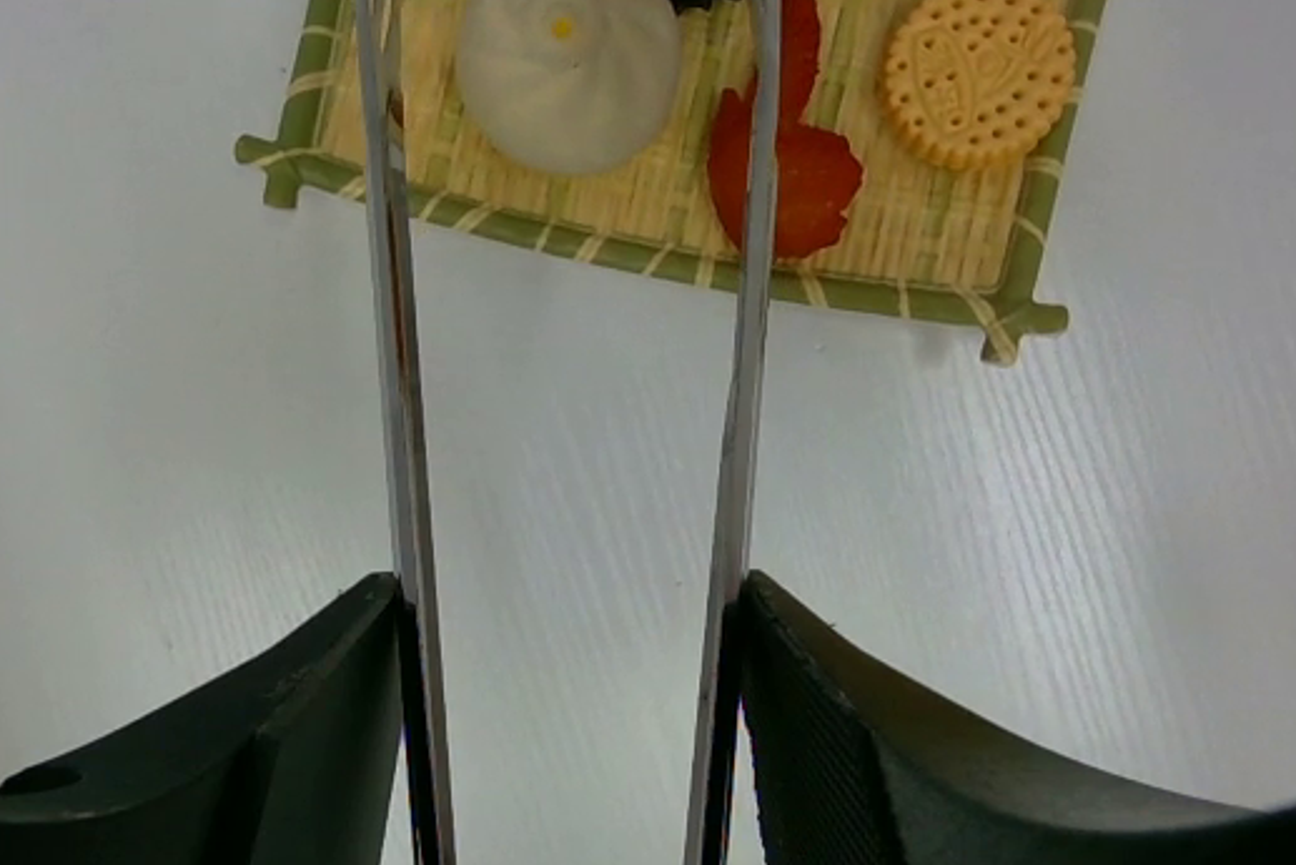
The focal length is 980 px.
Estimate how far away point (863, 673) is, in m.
0.10
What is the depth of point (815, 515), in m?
0.29
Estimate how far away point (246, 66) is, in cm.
28.9
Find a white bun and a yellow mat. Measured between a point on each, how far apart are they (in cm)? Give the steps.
White bun: at (570, 56), depth ≈ 24.1 cm
Yellow mat: at (923, 246), depth ≈ 26.3 cm
Gap in the image plane ≈ 10.4 cm
Depth gap = 26.3 - 24.1 = 2.2 cm
Straight-line distance = √(gap in the image plane² + depth gap²) = √(10.4² + 2.2²) = 10.6 cm
